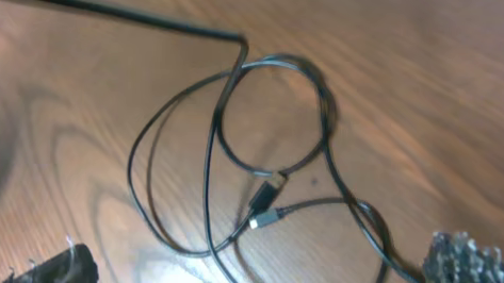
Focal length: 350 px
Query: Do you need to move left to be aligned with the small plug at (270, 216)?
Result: no
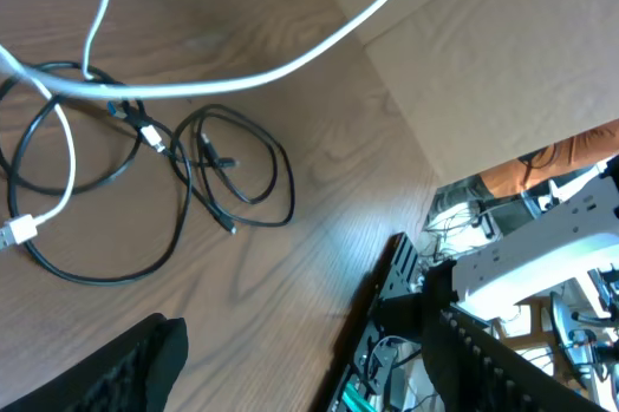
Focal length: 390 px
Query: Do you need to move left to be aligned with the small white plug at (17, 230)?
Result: yes
